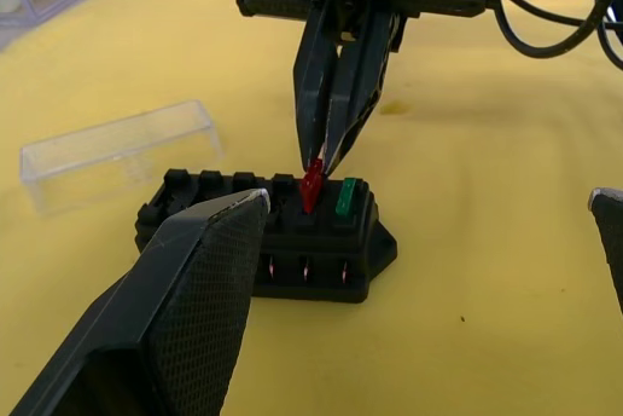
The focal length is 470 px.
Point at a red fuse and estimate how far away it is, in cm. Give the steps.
Location: (313, 185)
Opposite edges: (303, 210), (319, 157)
Span in pixels = √((319 − 303)² + (210 − 157)²) = 55 px
Physical span ≈ 2.2 cm
Depth = focal length × physical span / span in pixels = 470 × 2.2 / 55 = 18.8 cm
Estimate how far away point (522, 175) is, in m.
0.238
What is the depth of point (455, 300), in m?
0.177
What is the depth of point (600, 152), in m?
0.256
